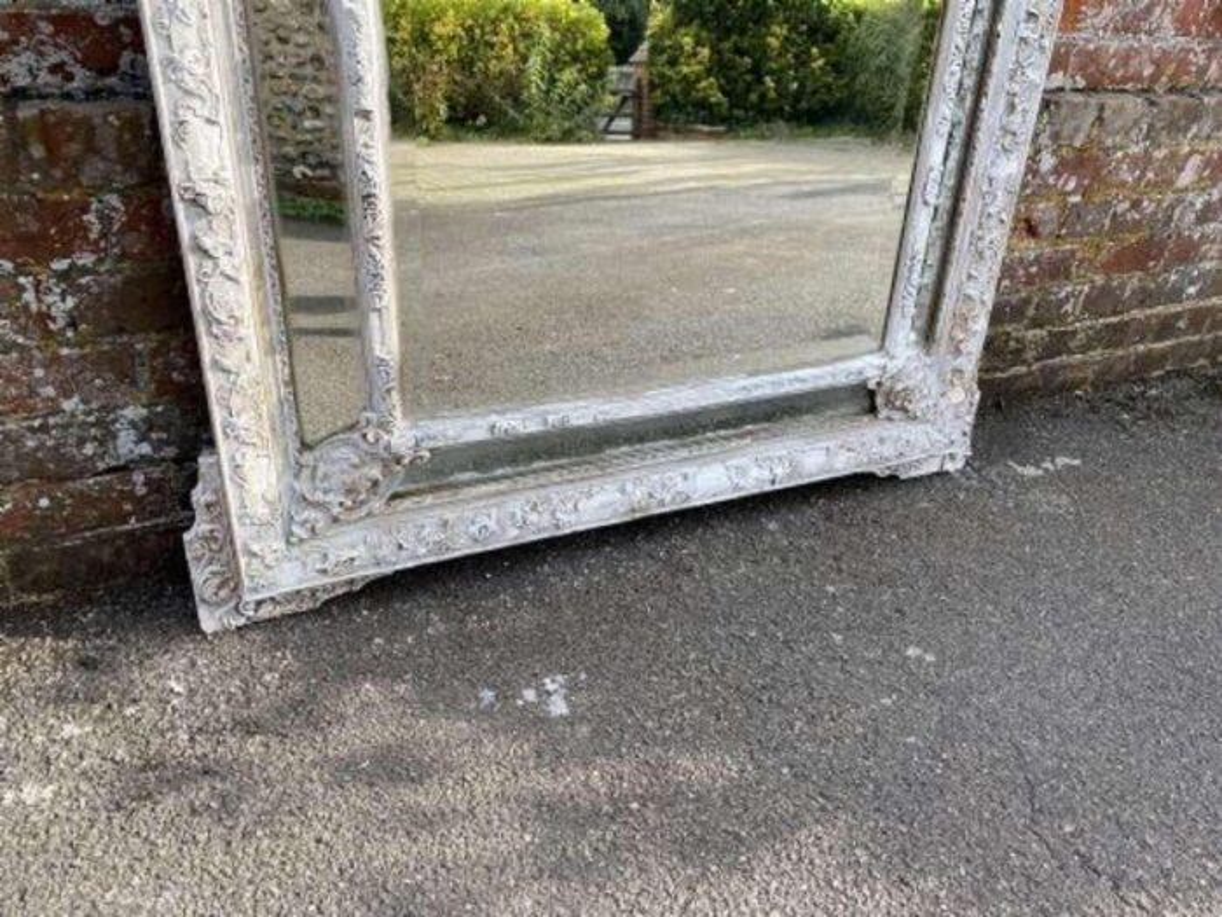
The real-world distance between the corner rosette carving @ (348, 477) and pixel (370, 617) is approximately 0.5 feet.
The depth of the corner rosette carving @ (348, 477) is 4.9 feet.
Measured point to point, pixel (950, 23) and pixel (243, 9) are 2.6 feet apart.
From the viewpoint of this photo, pixel (699, 537) is 5.6 feet away.
Looking through the camera, pixel (370, 617) is about 5.1 feet away.
From the viewpoint of this photo, pixel (950, 23) is 5.3 feet away.
